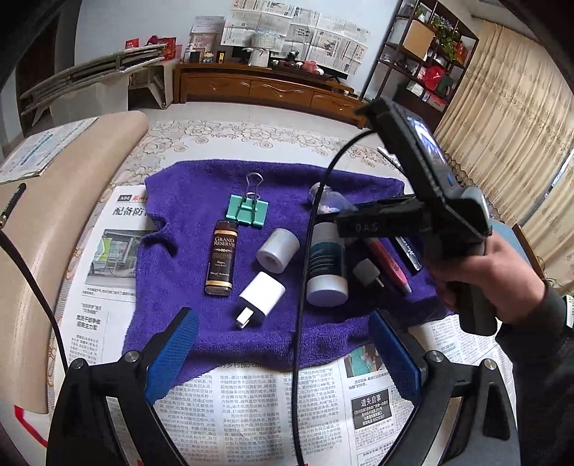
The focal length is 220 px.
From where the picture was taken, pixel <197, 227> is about 9 inches away.
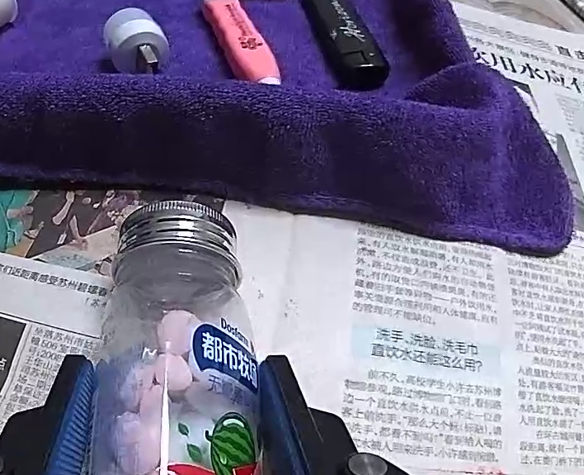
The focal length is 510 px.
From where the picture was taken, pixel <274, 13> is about 9 inches away.
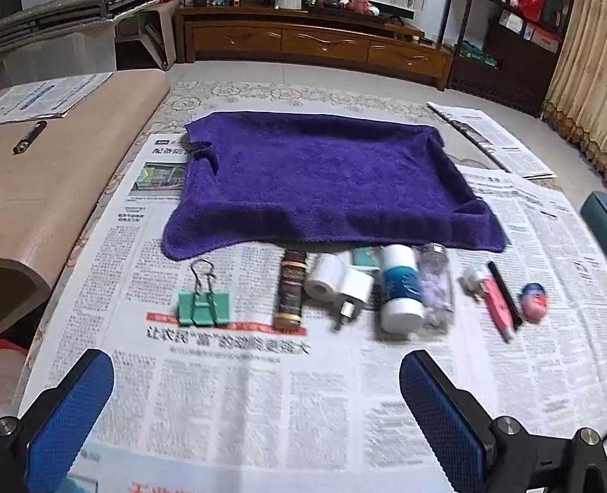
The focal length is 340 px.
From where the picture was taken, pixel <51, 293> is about 10 inches away.
